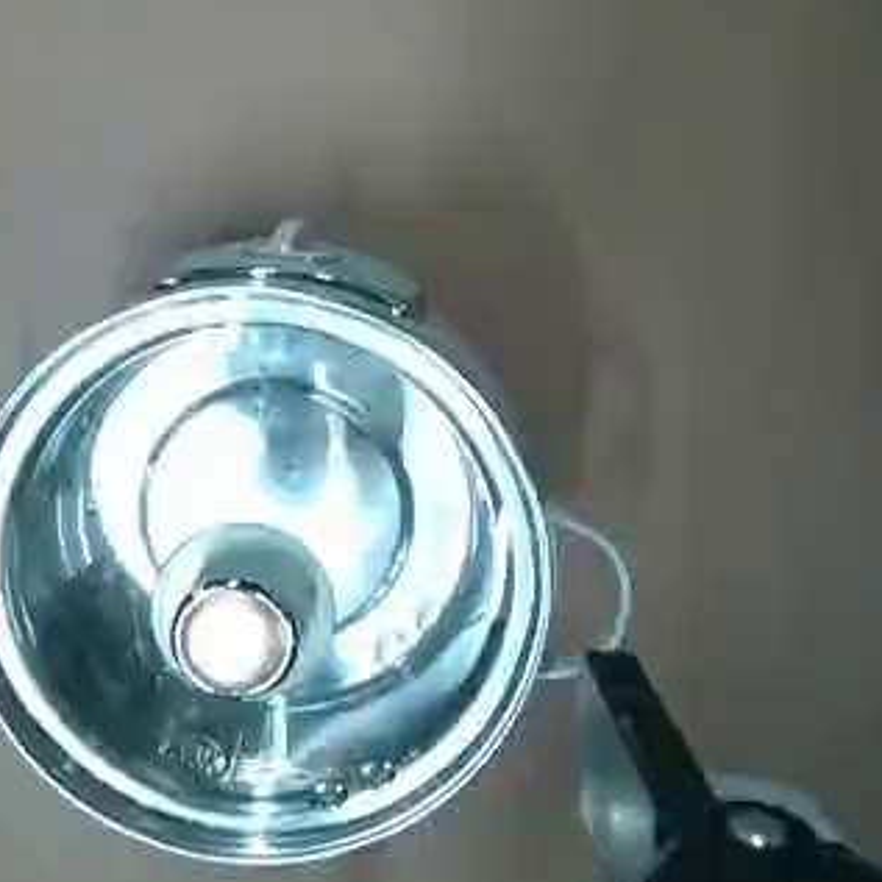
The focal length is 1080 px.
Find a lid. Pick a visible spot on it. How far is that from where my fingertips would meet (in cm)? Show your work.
Where the fingertips would meet: at (273, 666), depth ≈ 15.6 cm
Lid: at (254, 580), depth ≈ 40.5 cm
Ahead = object depth − fingertip depth = 40.5 − 15.6 = 24.9 cm
Right of the fingertips ≈ -2.0 cm
Down from the fingertips ≈ 4.8 cm
Distance = √(ahead² + right² + down²) = √(24.9² + (-2.0)² + 4.8²) = 25.4 cm
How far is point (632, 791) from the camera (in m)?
0.11
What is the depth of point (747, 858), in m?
0.09
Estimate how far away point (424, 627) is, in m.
0.47
